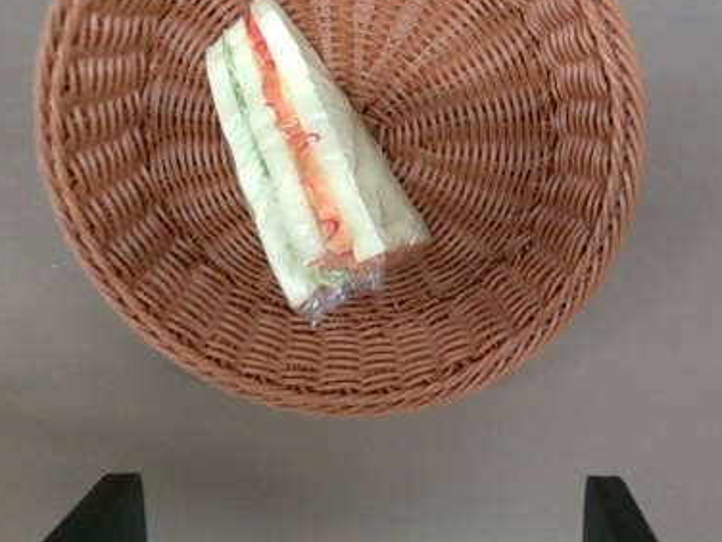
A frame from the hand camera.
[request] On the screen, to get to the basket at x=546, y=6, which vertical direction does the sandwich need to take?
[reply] Up.
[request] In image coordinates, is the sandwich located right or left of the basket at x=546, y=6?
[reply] Left.
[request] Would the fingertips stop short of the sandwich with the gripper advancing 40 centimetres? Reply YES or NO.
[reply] NO.
